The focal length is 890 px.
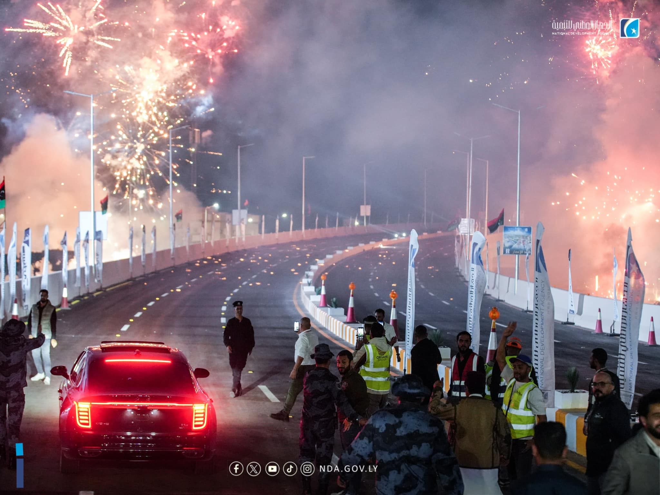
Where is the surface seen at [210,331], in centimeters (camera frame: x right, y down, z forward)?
(-359, 253, 2662)

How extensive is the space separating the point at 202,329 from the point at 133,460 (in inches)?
714

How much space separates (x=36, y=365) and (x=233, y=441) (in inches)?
267

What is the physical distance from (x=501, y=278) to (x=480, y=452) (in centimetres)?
3972

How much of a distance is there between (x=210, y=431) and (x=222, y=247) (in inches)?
2178

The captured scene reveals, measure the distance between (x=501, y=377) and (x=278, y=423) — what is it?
476 cm

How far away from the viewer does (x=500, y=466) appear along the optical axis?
23.4ft

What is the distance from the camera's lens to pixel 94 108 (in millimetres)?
79438

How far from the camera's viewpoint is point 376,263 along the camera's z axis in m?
62.1

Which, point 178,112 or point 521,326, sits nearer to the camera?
point 521,326

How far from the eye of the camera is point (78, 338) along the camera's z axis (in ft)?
77.9

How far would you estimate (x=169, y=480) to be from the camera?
9.42 meters

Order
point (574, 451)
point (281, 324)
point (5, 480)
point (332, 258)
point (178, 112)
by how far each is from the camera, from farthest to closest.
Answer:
point (178, 112)
point (332, 258)
point (281, 324)
point (574, 451)
point (5, 480)

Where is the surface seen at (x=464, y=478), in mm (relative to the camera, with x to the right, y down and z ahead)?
(1051, 1797, 6902)

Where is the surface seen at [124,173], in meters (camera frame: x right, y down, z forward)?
(-15.49, -5.60, 66.75)

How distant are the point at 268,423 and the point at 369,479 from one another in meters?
3.56

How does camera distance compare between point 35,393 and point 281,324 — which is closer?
point 35,393

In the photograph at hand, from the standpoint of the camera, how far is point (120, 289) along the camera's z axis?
129 feet

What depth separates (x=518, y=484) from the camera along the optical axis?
16.0 ft

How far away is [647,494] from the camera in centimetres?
499

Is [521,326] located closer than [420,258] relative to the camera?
Yes

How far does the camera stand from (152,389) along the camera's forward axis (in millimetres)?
9477

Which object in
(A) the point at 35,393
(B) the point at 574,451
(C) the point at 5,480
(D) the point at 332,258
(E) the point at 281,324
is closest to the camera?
(C) the point at 5,480
